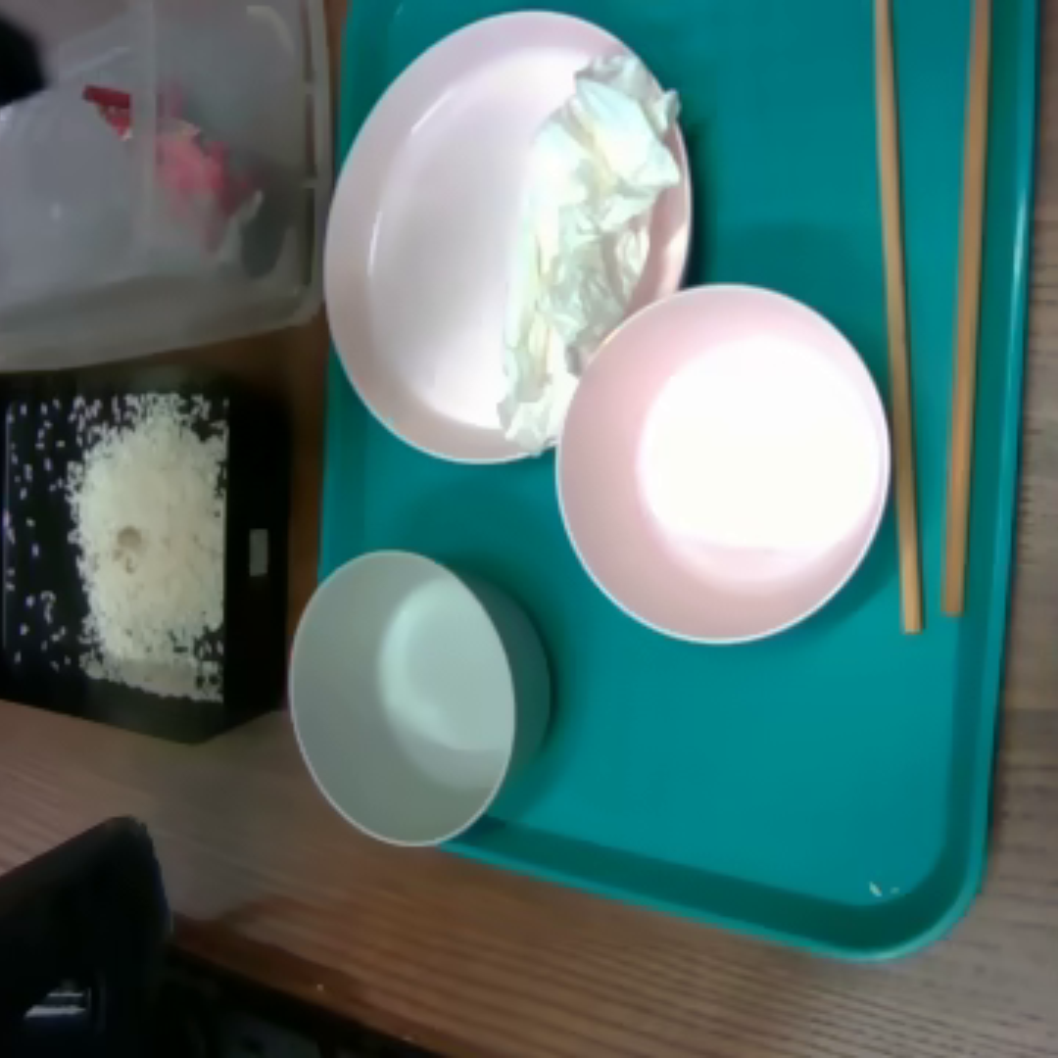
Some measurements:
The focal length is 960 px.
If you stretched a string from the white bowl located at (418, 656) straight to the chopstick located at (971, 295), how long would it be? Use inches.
Around 10.9 inches
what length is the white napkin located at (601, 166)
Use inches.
Around 5.8 inches
